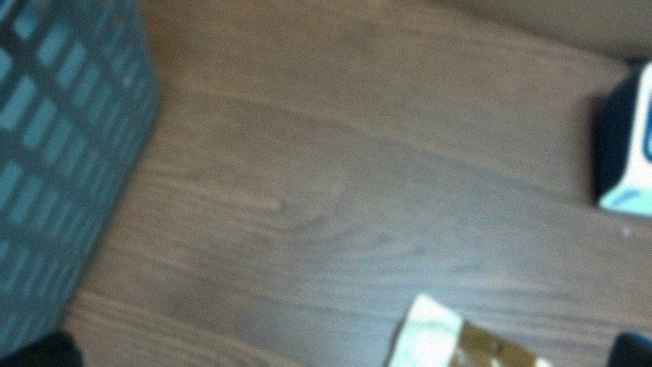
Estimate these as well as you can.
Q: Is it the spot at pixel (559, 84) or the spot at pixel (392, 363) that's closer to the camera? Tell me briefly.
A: That would be the spot at pixel (392, 363).
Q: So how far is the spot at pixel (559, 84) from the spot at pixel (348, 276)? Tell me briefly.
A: Straight line: 11.4 inches.
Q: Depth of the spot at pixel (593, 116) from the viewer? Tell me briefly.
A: About 19.0 inches from the camera.
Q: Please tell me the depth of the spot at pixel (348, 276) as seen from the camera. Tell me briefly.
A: 16.6 inches or so.
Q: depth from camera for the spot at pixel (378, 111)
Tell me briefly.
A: That's 18.5 inches.
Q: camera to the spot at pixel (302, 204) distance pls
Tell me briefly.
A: Roughly 17.3 inches from the viewpoint.
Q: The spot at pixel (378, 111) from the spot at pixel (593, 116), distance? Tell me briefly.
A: Somewhere around 8.5 inches.
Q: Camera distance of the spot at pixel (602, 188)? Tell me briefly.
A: It's 17.5 inches away.
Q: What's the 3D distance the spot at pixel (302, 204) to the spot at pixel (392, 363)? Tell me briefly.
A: About 6.0 inches, straight-line.
